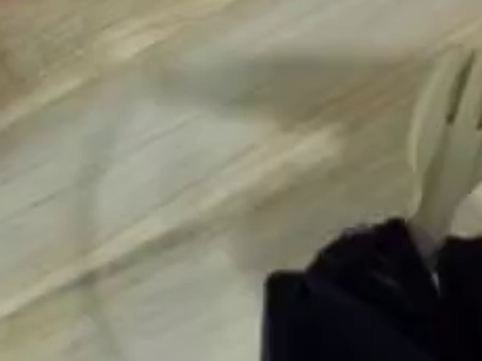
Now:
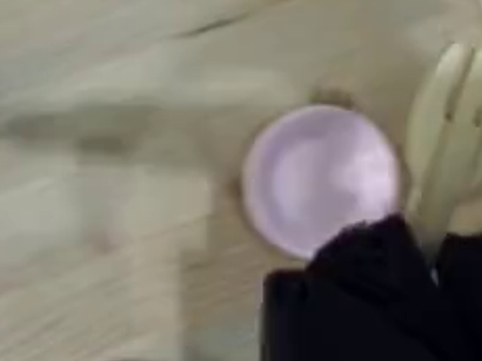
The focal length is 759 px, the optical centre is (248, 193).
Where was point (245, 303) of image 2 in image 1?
out of view
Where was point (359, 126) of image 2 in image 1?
out of view
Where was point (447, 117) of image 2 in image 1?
moved
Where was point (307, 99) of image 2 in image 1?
out of view
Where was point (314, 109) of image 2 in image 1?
out of view
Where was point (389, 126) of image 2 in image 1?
out of view
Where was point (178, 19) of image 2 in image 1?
out of view
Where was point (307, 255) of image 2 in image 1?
out of view
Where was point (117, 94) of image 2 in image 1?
out of view
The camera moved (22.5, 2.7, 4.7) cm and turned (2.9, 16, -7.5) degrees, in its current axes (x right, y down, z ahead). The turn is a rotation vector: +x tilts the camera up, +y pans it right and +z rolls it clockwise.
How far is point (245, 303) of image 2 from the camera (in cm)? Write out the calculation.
Same point in image 1: out of view, so can't triangulate
Depth by eye ≈ 39.1 cm
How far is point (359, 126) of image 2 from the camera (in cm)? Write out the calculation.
Same point in image 1: out of view, so can't triangulate
Depth by eye ≈ 39.3 cm
